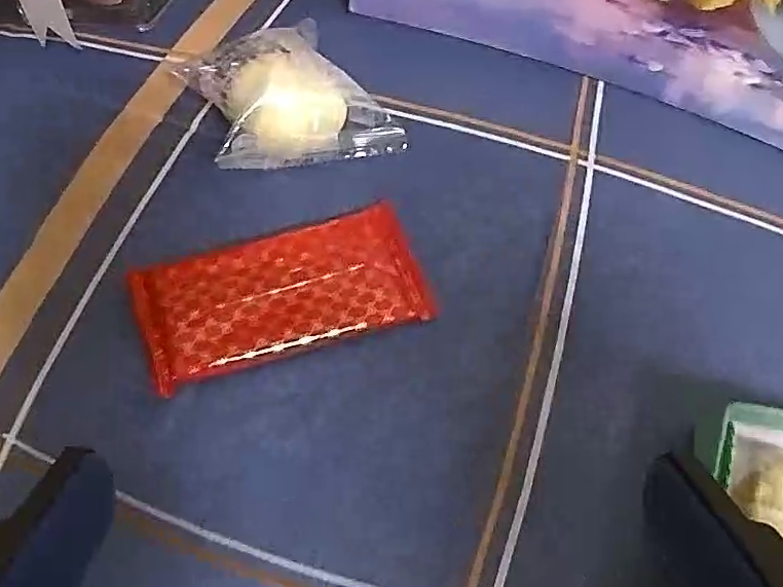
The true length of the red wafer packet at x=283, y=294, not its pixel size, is 11.7cm.
